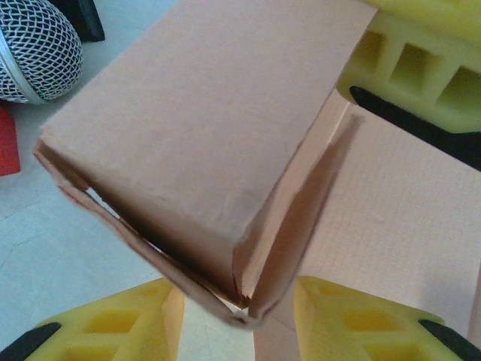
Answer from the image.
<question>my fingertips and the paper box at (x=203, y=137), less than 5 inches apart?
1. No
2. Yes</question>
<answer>2. Yes</answer>
